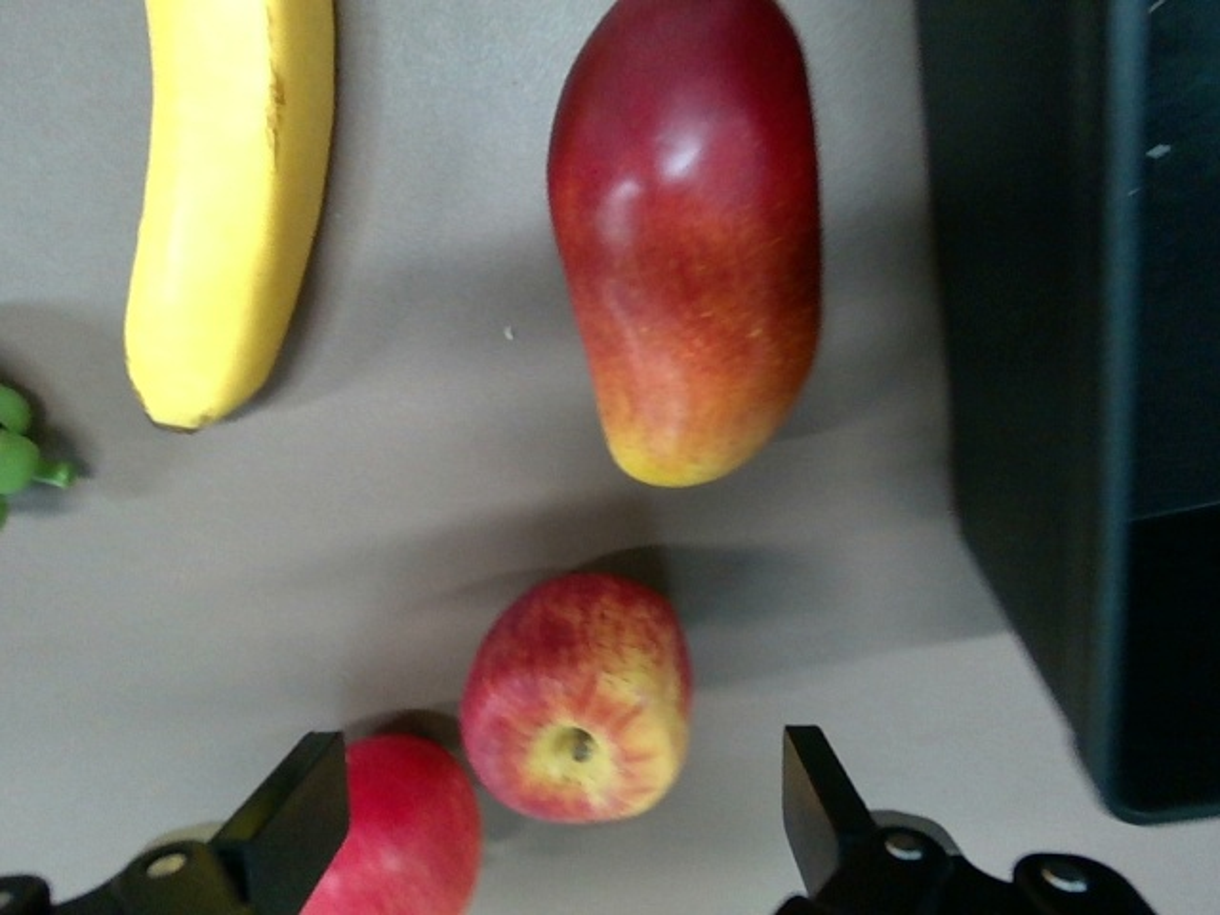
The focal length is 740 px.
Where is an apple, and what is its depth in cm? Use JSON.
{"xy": [576, 700], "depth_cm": 20.1}
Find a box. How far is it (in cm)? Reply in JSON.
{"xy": [1087, 382], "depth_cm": 12.9}
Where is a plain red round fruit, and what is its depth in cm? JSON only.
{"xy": [391, 839], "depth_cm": 23.8}
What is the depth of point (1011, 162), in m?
0.15
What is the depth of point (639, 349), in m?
0.17
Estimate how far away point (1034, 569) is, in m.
0.18
